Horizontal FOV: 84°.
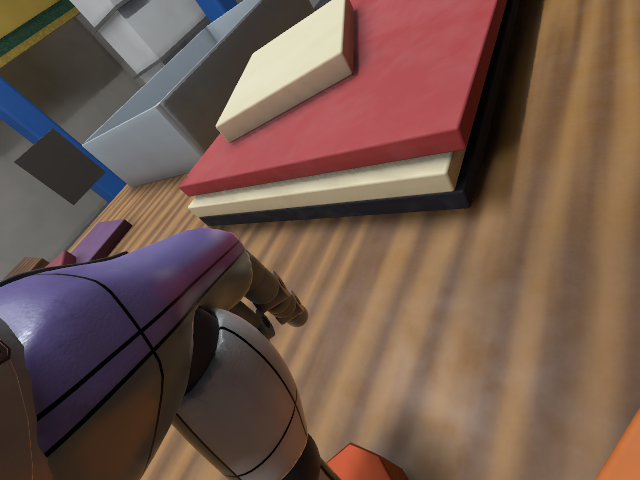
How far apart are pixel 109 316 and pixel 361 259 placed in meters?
0.313

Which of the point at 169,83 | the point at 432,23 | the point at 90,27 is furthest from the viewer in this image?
the point at 90,27

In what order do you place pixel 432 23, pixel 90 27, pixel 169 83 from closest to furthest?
1. pixel 432 23
2. pixel 169 83
3. pixel 90 27

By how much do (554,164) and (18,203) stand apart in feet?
14.420

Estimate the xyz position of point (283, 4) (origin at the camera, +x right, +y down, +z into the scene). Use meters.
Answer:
(-0.095, -0.616, 0.937)

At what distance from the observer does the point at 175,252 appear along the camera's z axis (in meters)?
0.097

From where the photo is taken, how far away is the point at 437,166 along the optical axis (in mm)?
314

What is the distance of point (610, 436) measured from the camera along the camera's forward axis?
18.8cm

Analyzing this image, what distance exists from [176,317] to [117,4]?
300.3cm

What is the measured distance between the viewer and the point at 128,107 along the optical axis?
1.031 metres

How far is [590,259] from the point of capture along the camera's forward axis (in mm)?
249

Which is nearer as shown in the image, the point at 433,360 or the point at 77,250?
the point at 433,360

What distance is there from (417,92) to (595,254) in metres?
0.213

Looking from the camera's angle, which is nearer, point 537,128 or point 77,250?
point 537,128

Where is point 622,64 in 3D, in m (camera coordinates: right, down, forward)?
(0.292, -0.169, 0.345)

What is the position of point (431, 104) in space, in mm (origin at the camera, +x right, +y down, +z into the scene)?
(103, -125, 330)

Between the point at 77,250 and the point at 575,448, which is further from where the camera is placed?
the point at 77,250

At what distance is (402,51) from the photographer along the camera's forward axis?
0.439m

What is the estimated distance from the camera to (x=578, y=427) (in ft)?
0.645

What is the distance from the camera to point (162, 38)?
258.4 cm

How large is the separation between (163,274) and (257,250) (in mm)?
399

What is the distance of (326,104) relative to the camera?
460 mm

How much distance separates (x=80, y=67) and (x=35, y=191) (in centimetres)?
142.8
